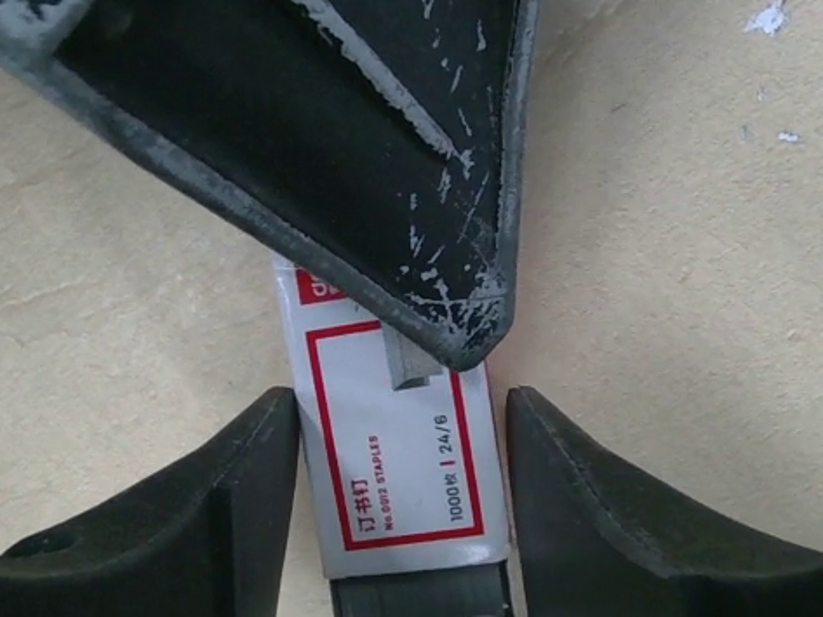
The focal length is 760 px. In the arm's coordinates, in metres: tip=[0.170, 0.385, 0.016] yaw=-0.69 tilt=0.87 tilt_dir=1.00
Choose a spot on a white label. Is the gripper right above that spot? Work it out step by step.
White label: at (397, 452)
Spot straight below the gripper: (401, 402)
Offset right in the picture: about 0.001 m
Offset up in the picture: about -0.008 m
Picture right, in the arm's axes = (cos(yaw), sin(yaw)) = (cos(-0.69), sin(-0.69)) = (0.771, -0.637)
Picture up, in the arm's axes = (-sin(yaw), cos(yaw)) = (0.637, 0.771)
Move = offset right * picture right + offset up * picture up = 0.001 * (0.771, -0.637) + (-0.008) * (0.637, 0.771) = (-0.004, -0.007) m
New position = tip + move = (0.170, 0.385) + (-0.004, -0.007) = (0.166, 0.378) m
Distance to move = sqrt((-0.004)^2 + (-0.007)^2) = 0.008 m
Lined up (within 0.02 m)? 0.008 < 0.02, so yes
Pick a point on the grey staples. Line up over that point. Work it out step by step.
Grey staples: at (423, 600)
Spot straight below the gripper: (401, 402)
Offset right in the picture: about 0.006 m
Offset up in the picture: about -0.036 m
Picture right, in the arm's axes = (cos(yaw), sin(yaw)) = (cos(-0.69), sin(-0.69)) = (0.771, -0.637)
Picture up, in the arm's axes = (-sin(yaw), cos(yaw)) = (0.637, 0.771)
Move = offset right * picture right + offset up * picture up = 0.006 * (0.771, -0.637) + (-0.036) * (0.637, 0.771) = (-0.018, -0.032) m
New position = tip + move = (0.170, 0.385) + (-0.018, -0.032) = (0.152, 0.353) m
Distance to move = sqrt((-0.018)^2 + (-0.032)^2) = 0.037 m
Lined up before the move (within 0.02 m)? 0.037 >= 0.02, so no
